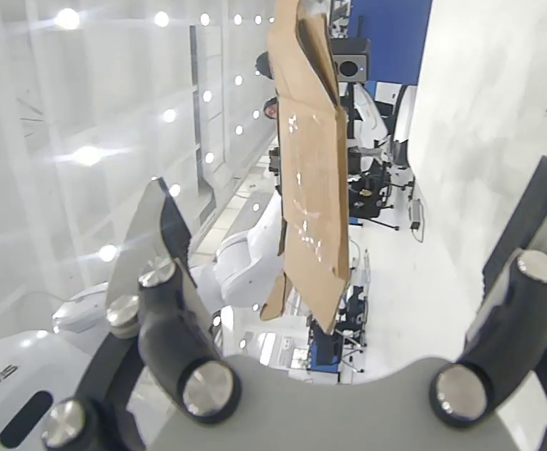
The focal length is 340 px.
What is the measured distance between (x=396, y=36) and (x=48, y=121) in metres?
4.154

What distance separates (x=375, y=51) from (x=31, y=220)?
427.5 centimetres

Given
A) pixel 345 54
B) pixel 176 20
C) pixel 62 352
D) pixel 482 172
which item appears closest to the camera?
pixel 345 54

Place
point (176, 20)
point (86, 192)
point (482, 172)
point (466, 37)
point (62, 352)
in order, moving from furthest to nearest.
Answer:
point (176, 20)
point (86, 192)
point (62, 352)
point (466, 37)
point (482, 172)

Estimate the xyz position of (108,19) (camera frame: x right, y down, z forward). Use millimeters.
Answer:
(-2164, -2675, 4353)

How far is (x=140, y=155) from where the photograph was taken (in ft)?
18.096

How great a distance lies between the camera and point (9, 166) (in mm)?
3801

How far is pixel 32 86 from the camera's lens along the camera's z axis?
3.773m

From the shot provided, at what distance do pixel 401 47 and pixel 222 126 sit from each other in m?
5.911

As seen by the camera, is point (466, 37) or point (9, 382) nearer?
point (466, 37)

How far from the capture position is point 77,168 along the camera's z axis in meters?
4.576

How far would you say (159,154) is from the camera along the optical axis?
19.420 feet

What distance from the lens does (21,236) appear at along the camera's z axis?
411.1 cm

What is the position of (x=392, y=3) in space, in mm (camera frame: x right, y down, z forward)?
(498, -906, 1204)

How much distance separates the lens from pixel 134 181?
218.53 inches

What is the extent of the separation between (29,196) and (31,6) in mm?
2030

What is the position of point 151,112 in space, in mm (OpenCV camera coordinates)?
(-1861, -1784, 5487)

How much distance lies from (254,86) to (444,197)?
23.441 feet

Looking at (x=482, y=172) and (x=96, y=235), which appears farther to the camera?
(x=96, y=235)

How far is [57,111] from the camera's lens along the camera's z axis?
411.0 cm

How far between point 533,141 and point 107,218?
218.75 inches

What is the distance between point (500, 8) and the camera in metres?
0.286

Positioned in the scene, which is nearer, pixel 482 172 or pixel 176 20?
pixel 482 172
